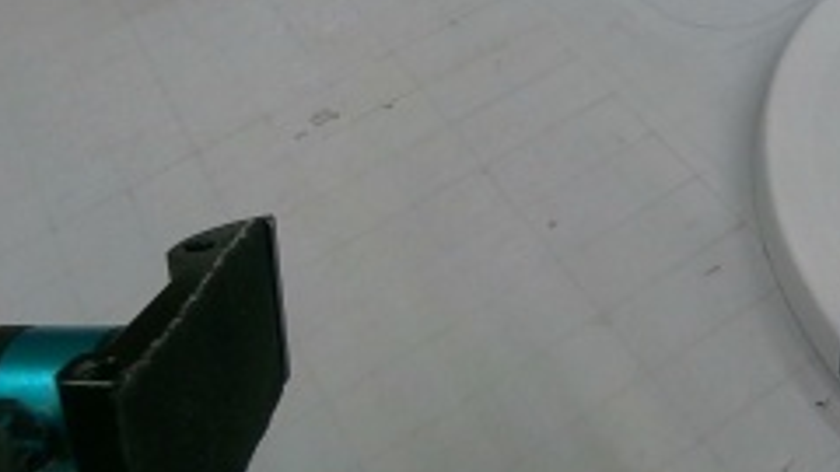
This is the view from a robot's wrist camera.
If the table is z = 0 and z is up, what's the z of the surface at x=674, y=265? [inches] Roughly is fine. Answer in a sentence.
Measured up from the table, the surface at x=674, y=265 is at 0 inches.
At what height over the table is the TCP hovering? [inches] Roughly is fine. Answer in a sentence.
To bring its tips level with the table, the hand must descend 3 inches.
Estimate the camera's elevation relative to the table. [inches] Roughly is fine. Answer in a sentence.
The camera is 7 inches above the table.
